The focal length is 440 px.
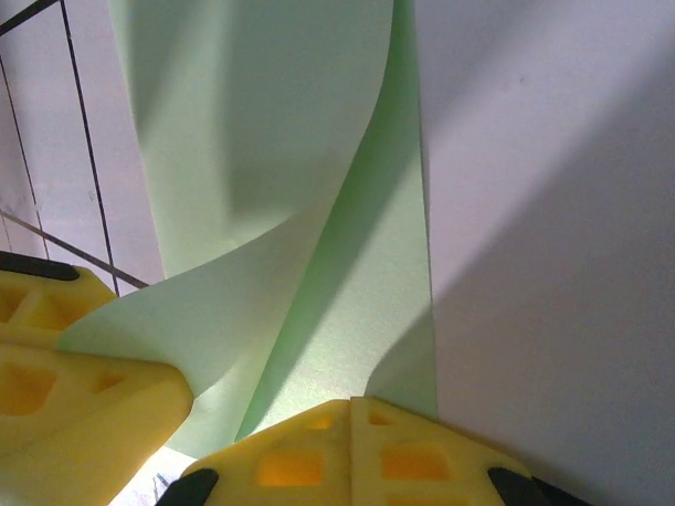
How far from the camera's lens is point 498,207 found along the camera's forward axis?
62 mm

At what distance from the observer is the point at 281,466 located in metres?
0.071

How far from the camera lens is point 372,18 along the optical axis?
0.069m

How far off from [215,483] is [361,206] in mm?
50

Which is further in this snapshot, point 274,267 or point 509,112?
point 274,267

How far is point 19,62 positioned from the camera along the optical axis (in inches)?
7.80

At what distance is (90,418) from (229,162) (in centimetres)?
6.1

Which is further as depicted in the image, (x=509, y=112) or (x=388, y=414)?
(x=388, y=414)

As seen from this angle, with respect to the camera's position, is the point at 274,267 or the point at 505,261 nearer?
the point at 505,261

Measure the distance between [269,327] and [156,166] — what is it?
65 millimetres

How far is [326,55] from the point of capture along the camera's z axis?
0.077 metres

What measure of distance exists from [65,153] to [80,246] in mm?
43

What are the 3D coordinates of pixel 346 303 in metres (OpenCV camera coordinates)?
(0.002, 0.010, 0.088)

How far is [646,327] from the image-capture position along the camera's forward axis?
0.173 feet

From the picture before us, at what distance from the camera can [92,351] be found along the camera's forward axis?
89 mm

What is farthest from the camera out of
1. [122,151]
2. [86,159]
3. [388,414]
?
[86,159]

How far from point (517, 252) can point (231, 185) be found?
0.070 metres

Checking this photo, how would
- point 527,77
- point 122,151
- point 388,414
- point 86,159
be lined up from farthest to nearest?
point 86,159 > point 122,151 > point 388,414 > point 527,77

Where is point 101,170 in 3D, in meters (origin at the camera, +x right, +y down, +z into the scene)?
(-0.088, -0.030, 0.162)

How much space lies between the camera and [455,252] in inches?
2.70

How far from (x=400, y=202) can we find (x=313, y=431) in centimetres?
4.2

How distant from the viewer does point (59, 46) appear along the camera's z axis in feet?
0.531

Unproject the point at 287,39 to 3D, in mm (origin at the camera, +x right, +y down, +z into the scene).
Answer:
(-9, -40, 83)
